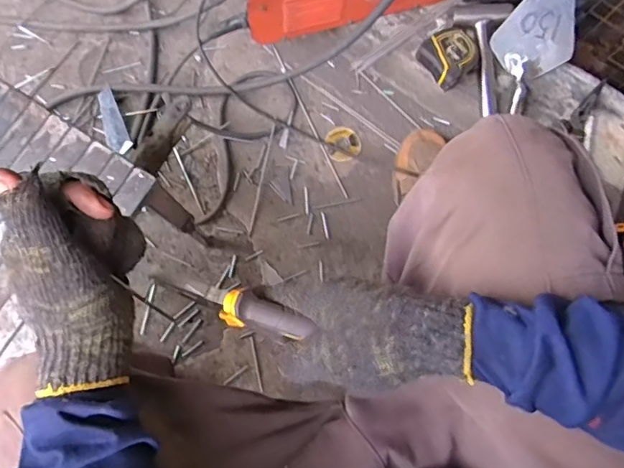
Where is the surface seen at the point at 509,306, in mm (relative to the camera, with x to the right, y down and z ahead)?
(122, 44, 338)

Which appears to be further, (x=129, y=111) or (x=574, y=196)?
(x=129, y=111)

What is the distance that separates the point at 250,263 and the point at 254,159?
0.180 meters

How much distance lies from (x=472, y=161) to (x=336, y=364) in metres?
0.172

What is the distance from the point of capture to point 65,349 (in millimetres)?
302

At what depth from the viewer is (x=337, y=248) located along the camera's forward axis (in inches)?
33.90

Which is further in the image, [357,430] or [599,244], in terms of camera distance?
[357,430]

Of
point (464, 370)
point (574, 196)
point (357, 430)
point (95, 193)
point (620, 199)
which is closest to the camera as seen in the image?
point (95, 193)

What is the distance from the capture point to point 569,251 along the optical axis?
1.207ft

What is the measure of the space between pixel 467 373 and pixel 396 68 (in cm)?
64.4

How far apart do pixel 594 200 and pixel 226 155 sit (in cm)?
60.8

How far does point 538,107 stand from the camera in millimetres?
817

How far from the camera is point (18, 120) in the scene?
0.465 meters

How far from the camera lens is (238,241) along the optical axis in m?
0.854

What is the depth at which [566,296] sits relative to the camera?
365 millimetres

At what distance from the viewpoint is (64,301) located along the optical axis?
0.956 feet

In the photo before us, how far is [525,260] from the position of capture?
368 millimetres

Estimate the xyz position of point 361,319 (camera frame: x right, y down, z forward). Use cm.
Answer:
(3.1, 5.5, 34.4)

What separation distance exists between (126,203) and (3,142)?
13.7cm

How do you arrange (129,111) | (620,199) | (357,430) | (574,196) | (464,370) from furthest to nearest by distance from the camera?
(129,111) > (620,199) > (357,430) > (574,196) > (464,370)

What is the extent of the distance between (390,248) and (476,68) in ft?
1.514

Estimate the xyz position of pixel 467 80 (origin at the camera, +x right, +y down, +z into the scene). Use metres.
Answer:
(0.237, -0.239, 0.799)

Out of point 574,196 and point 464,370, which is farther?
point 574,196
